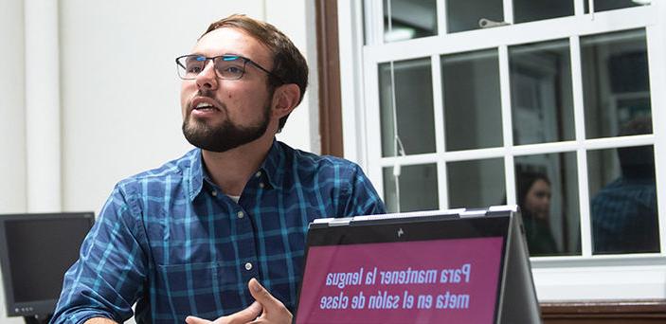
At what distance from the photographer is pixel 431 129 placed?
2.94 metres

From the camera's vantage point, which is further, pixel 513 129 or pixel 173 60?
pixel 173 60

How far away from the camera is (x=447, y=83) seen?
291 centimetres

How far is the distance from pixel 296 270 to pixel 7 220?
1.38m

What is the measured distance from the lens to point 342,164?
6.27 ft

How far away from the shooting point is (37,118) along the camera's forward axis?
3.50 meters

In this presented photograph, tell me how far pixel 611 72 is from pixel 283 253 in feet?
4.34

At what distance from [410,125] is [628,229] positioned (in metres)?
0.77

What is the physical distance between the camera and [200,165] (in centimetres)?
182

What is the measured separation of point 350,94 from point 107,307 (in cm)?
150

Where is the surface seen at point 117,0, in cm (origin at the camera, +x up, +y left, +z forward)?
(62, 82, 348)

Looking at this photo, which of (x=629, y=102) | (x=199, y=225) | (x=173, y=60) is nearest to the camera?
(x=199, y=225)

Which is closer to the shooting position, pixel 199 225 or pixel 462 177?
pixel 199 225

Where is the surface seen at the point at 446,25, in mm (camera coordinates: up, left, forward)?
(437, -363, 2900)

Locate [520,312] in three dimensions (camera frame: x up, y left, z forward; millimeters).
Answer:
(-188, -235, 1141)

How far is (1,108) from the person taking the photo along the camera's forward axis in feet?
11.4

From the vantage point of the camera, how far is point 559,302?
8.48 ft

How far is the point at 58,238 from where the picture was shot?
2.89 metres

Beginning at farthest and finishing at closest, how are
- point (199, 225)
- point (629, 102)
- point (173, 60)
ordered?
point (173, 60) → point (629, 102) → point (199, 225)

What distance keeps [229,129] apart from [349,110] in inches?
49.9

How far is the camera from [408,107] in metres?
2.98

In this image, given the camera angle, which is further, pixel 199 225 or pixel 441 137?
pixel 441 137

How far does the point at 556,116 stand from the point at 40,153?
1.96m
